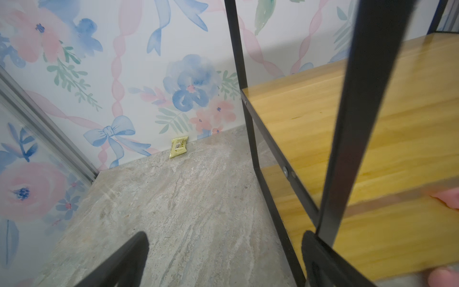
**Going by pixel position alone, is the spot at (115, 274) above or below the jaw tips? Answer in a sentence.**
The spot at (115, 274) appears below the jaw tips in the 2D image.

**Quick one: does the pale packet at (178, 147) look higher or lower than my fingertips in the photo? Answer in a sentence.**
In the photo, the pale packet at (178, 147) appears higher than the fingertips.

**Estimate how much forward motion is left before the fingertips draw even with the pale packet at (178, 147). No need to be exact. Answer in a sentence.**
The forward distance from the fingertips along the approach axis to the pale packet at (178, 147) is 14 inches.

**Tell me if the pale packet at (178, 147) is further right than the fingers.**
no

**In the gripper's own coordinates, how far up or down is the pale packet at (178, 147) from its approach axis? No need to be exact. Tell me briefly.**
Go 5 inches down.

